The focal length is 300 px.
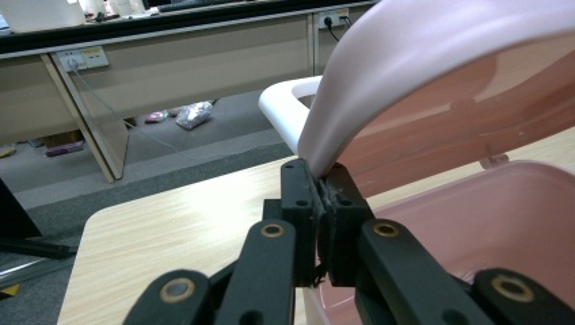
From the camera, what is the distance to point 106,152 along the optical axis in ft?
4.848

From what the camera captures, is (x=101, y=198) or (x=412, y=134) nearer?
(x=412, y=134)

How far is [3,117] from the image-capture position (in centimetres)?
125.6

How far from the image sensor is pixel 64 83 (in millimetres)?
1254

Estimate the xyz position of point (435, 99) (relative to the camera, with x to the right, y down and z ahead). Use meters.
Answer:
(0.090, -0.039, 0.178)

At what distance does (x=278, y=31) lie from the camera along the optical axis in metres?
1.441

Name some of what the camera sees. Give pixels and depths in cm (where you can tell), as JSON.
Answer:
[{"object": "white handle", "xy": [285, 113]}, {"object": "pink lid", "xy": [434, 75], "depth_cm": 6.6}]

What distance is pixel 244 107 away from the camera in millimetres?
2179

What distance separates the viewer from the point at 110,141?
1562mm

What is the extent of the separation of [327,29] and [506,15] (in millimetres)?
1584

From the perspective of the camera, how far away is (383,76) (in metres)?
0.073

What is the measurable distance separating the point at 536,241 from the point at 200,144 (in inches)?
68.27

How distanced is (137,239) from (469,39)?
399mm

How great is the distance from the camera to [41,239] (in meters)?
1.256

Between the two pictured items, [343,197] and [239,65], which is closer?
[343,197]

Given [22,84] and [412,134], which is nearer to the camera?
[412,134]

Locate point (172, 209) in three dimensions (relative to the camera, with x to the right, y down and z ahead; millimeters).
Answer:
(-159, 64, 409)

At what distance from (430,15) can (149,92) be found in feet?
5.040
